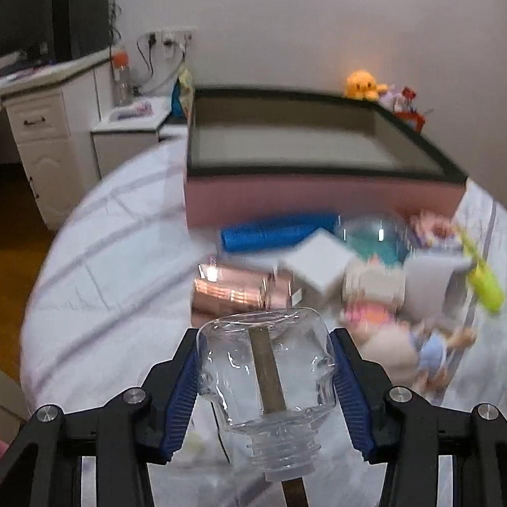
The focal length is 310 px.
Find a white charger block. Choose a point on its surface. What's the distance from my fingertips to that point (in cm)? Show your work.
Where the fingertips would meet: at (263, 337), depth ≈ 13.1 cm
White charger block: at (320, 260), depth ≈ 21.3 cm
Forward = object depth − fingertip depth = 21.3 − 13.1 = 8.2 cm
Right of the fingertips ≈ 3.9 cm
Down from the fingertips ≈ -3.2 cm
Distance = √(forward² + right² + down²) = √(8.2² + 3.9² + (-3.2)²) = 9.6 cm
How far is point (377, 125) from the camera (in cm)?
42.4
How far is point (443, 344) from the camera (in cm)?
16.5
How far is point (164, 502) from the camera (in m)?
0.109
